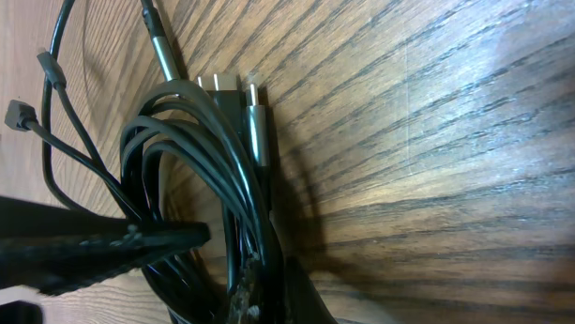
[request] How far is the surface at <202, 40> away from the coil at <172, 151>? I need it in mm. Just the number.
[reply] 49
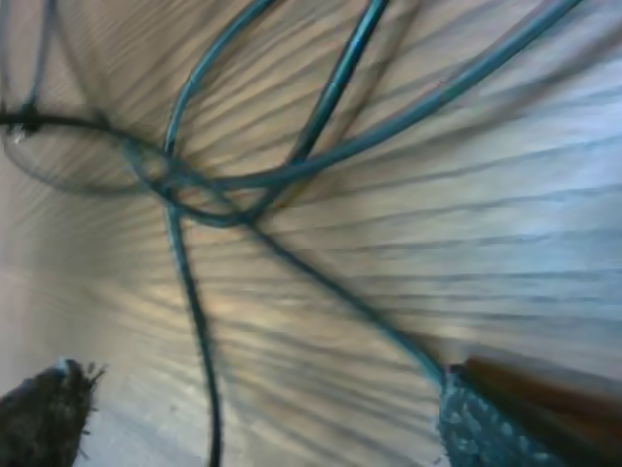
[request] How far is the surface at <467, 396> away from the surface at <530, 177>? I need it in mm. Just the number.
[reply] 50
